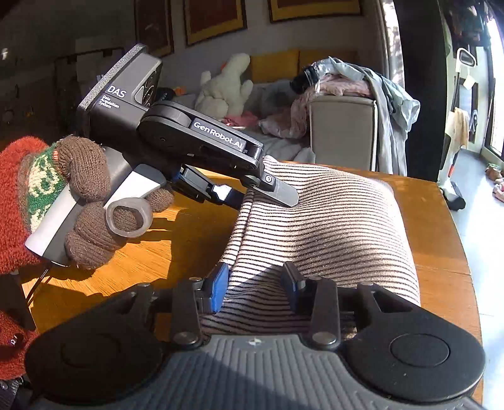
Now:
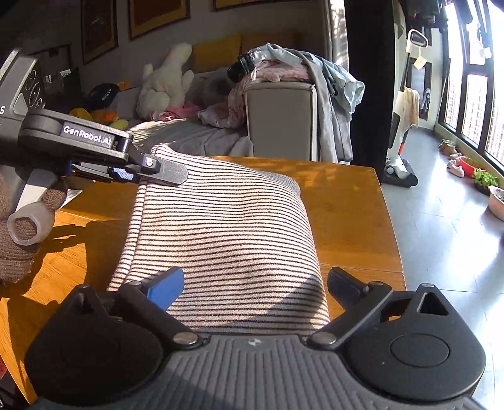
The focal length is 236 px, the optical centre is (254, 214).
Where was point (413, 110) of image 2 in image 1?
[463, 131]
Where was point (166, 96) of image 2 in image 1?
[224, 104]
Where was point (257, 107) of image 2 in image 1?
[321, 119]
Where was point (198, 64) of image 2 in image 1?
[256, 75]
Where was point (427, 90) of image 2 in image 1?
[475, 112]
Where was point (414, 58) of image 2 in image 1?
[463, 78]
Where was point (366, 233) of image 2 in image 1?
[436, 239]
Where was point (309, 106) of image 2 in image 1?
[371, 122]
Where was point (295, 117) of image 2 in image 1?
[357, 131]
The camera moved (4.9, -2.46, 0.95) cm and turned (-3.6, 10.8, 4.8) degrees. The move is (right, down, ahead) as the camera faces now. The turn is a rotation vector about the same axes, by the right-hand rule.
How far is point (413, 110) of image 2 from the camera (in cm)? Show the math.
Match in image 1: (463, 131)
Lens distortion: too large to triangulate
Depth by eye ≈ 116.0 cm
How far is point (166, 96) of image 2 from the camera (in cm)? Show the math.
Match in image 1: (224, 104)
Lens distortion: too large to triangulate
Depth by eye ≈ 135.3 cm
